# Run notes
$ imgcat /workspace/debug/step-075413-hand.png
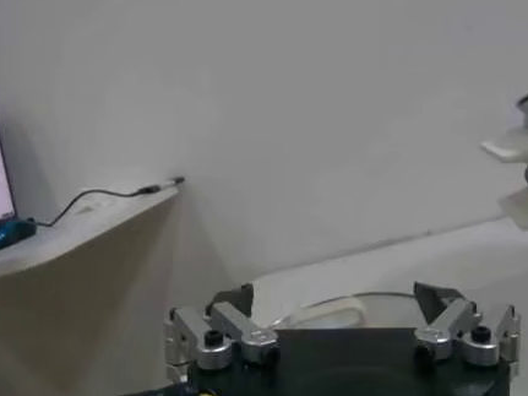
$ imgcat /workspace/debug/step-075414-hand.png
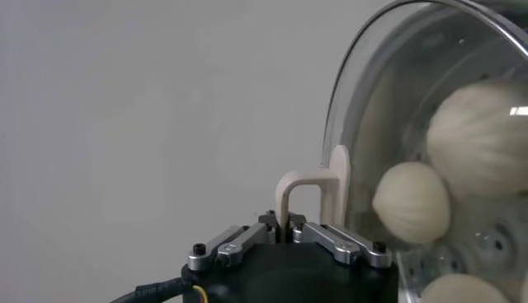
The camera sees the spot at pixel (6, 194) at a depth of 49.8 cm.
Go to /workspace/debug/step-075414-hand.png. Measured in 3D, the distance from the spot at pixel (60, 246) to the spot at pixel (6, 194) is 13.5 cm.
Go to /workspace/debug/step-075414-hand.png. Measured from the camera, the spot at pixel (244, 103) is 48.9 cm away.
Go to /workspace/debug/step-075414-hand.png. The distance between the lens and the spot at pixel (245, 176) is 50.6 cm.
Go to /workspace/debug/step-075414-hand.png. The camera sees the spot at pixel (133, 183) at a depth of 50.4 cm.
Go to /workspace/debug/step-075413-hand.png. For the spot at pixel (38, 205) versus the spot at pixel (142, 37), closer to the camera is the spot at pixel (142, 37).
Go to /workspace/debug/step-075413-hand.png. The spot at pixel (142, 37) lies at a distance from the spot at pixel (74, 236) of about 37.7 cm.
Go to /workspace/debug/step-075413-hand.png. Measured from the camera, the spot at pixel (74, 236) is 51.6 cm away.
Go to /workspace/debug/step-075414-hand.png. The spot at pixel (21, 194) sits 49.9 cm from the camera.
